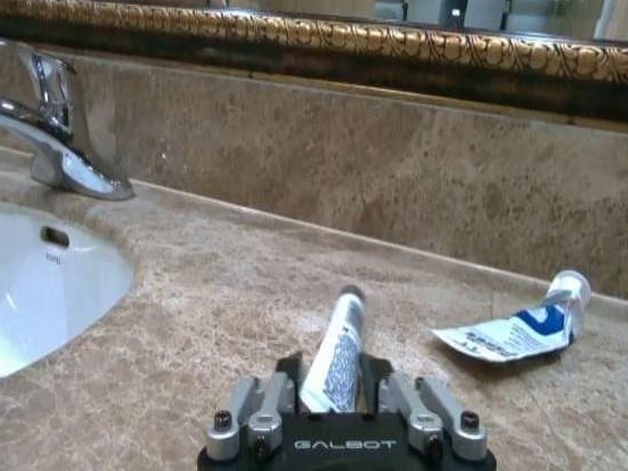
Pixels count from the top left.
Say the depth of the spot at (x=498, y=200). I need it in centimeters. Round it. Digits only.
40

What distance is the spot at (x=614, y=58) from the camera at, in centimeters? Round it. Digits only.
33

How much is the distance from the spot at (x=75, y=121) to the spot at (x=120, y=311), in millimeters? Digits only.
288

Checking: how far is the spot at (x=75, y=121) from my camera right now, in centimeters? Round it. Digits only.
45

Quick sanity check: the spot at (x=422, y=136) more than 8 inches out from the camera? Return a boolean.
true

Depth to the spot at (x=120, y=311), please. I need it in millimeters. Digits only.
257

